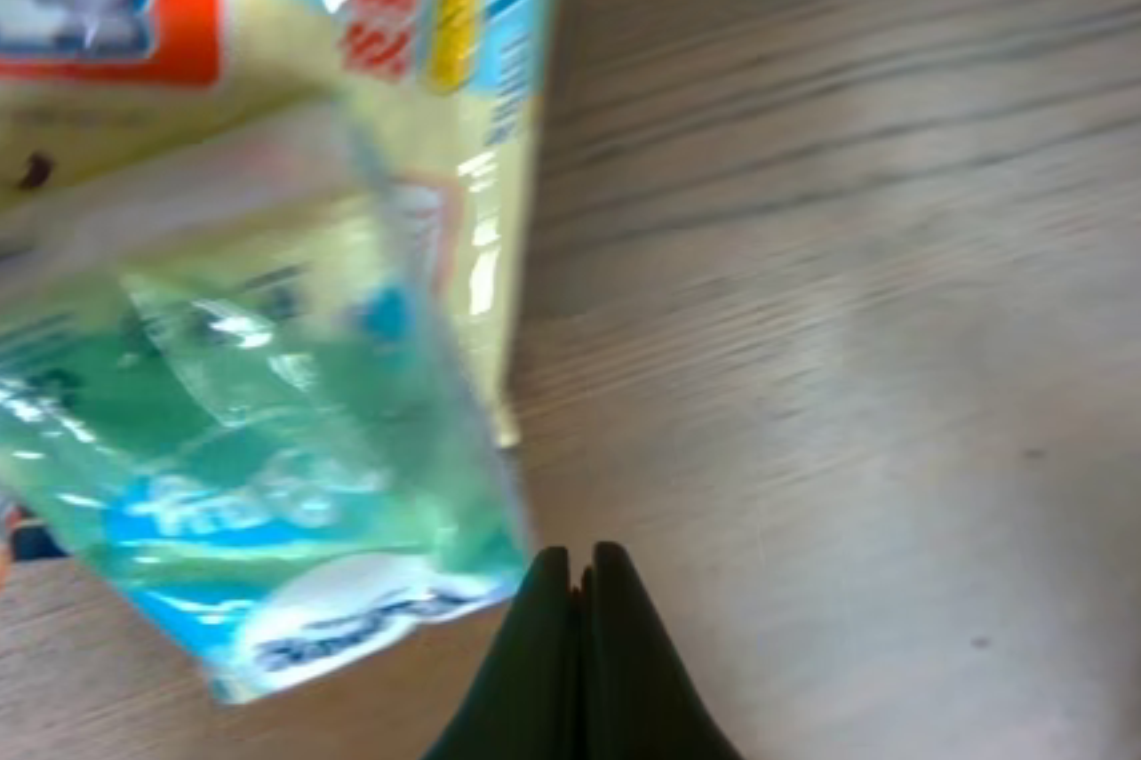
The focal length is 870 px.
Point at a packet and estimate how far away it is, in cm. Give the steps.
Position in the image: (169, 345)
Endpoints: (26, 505), (441, 323)
Span in the image = √((441 − 26)² + (505 − 323)²) = 453 px
True span ≈ 4.9 cm
Depth = focal length × true span / span in the image = 870 × 4.9 / 453 = 9.4 cm
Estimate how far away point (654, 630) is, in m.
0.07
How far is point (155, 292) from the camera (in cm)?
8.5
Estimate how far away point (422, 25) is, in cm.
9.8
